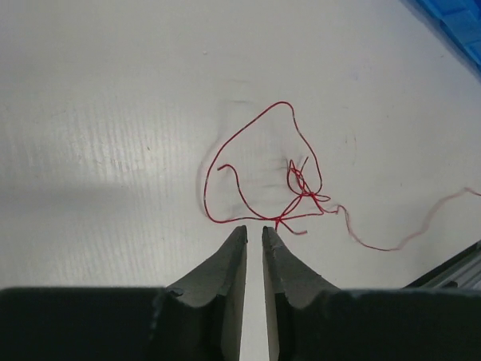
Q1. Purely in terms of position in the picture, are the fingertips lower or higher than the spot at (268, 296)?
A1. Higher.

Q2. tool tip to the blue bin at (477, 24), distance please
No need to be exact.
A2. 42 centimetres.

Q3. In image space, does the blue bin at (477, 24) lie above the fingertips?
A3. Yes.

